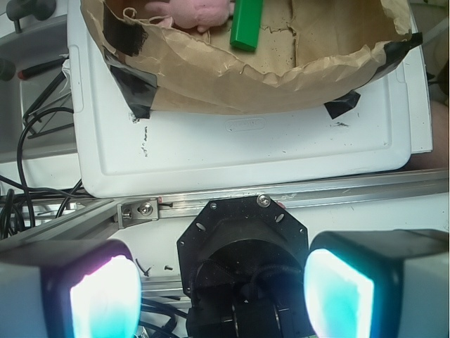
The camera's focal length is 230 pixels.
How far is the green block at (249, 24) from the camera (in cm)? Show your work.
Physical size ≈ 3.1 cm
Opposite edges: (232, 23), (260, 26)
Size in the image = √((260 − 232)² + (26 − 23)²) = 28 px
Distance = focal length × physical size / size in the image = 230 × 3.1 / 28 = 25.5 cm
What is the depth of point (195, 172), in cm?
27.1
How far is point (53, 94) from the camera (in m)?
0.381
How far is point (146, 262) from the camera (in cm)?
29.6
